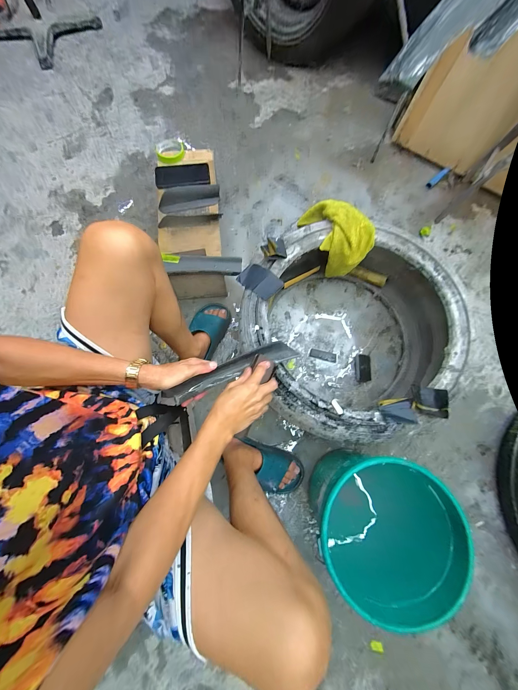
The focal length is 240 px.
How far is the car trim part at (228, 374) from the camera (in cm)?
48.2
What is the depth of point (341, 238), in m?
0.64
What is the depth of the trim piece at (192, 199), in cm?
70.4
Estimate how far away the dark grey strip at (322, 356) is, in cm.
80.2
